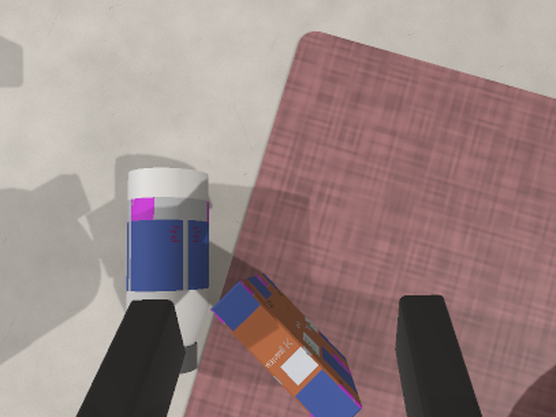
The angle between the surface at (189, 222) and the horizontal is 45°.
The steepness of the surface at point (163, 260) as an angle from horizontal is 9°.
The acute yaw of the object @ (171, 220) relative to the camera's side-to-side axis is 89°.
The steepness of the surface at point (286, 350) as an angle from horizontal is 0°.
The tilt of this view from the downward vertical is 7°.
